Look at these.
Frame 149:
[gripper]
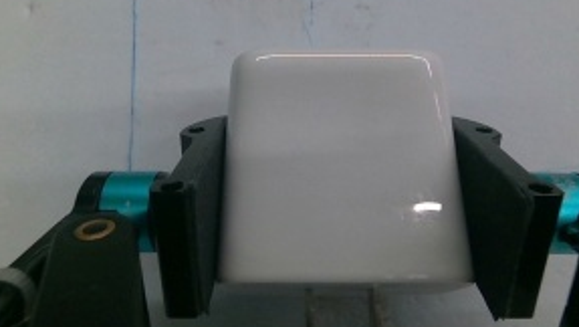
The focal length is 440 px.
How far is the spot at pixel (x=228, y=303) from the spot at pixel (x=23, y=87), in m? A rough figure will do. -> 0.09 m
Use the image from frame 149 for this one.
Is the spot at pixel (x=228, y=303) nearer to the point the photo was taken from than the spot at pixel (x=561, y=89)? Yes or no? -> yes
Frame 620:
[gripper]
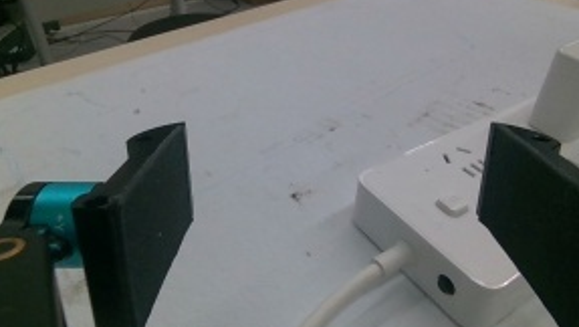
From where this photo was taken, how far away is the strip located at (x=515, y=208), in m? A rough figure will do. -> 0.09 m
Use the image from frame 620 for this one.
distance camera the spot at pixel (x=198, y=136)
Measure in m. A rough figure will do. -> 0.31 m
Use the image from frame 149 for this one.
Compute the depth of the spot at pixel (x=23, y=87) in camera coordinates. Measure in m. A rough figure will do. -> 0.13 m
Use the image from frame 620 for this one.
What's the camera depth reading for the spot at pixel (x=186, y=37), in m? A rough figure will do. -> 0.47 m
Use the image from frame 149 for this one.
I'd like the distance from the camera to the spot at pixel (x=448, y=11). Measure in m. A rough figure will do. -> 0.14 m
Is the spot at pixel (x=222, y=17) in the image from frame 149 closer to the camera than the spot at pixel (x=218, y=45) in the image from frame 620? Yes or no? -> yes
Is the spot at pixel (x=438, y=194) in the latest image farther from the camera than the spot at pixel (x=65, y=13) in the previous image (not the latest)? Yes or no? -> yes
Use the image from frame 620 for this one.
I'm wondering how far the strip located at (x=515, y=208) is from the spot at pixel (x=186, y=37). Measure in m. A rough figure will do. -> 0.43 m
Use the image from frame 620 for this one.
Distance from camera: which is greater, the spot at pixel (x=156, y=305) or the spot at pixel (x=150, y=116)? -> the spot at pixel (x=150, y=116)
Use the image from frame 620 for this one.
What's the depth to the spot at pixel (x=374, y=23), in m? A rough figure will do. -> 0.48 m
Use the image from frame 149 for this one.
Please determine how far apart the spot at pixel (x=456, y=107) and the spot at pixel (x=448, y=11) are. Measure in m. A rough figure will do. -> 0.04 m
